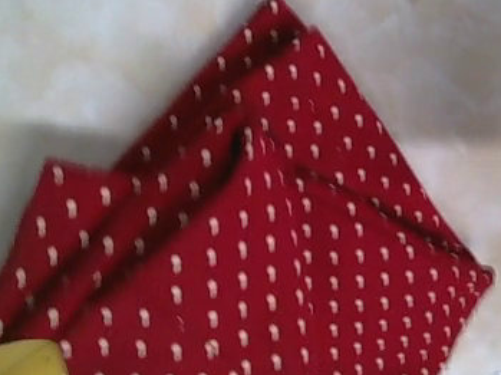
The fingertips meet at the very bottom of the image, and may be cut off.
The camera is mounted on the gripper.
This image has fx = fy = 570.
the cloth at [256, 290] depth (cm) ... 22
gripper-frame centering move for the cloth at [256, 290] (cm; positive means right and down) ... [-3, 7]
